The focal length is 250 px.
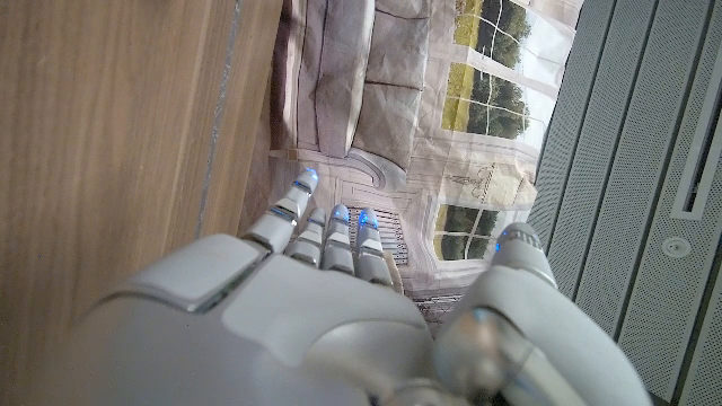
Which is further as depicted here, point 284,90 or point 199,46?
point 284,90

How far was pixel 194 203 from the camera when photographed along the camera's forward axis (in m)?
0.324

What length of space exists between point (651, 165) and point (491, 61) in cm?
103.2

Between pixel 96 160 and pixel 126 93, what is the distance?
0.047 metres

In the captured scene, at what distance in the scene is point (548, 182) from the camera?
145.0 cm

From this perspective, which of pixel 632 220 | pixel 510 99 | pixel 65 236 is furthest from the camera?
pixel 632 220

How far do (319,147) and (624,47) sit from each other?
169.9cm

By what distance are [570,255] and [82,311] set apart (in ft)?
5.499

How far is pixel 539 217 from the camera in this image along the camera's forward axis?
1.454 m

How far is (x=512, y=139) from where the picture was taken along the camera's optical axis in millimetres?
675

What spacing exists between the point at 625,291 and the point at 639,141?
633 millimetres

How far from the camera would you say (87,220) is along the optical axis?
163mm

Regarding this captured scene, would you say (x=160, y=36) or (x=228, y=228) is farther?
(x=228, y=228)

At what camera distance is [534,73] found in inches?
28.79

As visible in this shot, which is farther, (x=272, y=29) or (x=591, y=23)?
(x=591, y=23)

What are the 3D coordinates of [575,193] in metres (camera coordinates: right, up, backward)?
(1.110, 0.091, -1.331)

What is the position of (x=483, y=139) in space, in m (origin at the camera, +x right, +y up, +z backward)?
(0.307, 0.175, -0.657)

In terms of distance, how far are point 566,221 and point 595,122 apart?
0.502 meters

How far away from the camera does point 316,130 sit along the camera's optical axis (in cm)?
60.7

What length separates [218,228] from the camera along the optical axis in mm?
444

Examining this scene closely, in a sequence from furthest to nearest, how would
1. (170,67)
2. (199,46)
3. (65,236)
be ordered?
1. (199,46)
2. (170,67)
3. (65,236)

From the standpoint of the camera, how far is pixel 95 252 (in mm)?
176

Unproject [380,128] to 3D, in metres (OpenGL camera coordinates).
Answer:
(0.040, 0.201, -0.654)
